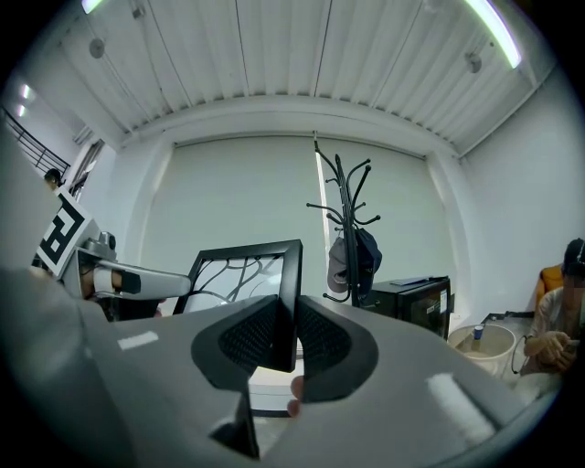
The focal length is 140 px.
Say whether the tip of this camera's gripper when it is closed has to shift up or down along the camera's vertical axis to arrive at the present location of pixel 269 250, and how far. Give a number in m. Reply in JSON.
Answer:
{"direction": "up", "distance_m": 0.030}

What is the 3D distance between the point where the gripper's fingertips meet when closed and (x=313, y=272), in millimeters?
924

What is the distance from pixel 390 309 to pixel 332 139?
1.57 m

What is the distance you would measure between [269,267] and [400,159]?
203.7 centimetres

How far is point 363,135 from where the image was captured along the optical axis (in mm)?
1320

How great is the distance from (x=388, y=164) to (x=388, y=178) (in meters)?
0.21

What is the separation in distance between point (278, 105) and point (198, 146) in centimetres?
97.5

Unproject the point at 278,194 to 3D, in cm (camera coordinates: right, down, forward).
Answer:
(-9.3, -28.5, 112.6)

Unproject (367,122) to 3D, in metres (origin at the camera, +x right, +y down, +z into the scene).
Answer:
(0.866, -1.167, 1.185)

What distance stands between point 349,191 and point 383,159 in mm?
1205

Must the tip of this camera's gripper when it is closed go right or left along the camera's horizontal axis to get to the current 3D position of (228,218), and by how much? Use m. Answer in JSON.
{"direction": "left", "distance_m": 0.476}

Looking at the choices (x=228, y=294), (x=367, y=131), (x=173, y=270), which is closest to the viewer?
(x=228, y=294)

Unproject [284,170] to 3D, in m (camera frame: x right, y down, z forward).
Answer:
(-0.043, -0.524, 1.193)

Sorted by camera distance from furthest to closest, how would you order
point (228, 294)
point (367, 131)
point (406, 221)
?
point (367, 131) → point (406, 221) → point (228, 294)

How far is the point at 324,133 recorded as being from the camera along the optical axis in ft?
4.36

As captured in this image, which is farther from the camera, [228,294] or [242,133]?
[242,133]

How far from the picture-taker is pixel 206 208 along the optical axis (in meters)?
1.07

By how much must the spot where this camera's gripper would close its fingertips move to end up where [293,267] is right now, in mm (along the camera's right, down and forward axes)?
(11, -18, 15)

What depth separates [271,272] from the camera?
125mm

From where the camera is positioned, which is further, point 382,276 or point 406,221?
point 406,221

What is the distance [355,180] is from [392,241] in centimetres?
64.7

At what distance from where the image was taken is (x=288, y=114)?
1.17 m

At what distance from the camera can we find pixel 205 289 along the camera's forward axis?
138 mm

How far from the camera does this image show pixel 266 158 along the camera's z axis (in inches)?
48.16

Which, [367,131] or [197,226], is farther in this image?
[367,131]

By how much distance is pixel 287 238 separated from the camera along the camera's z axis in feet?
3.38

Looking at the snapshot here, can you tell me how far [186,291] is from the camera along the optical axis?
0.433 feet
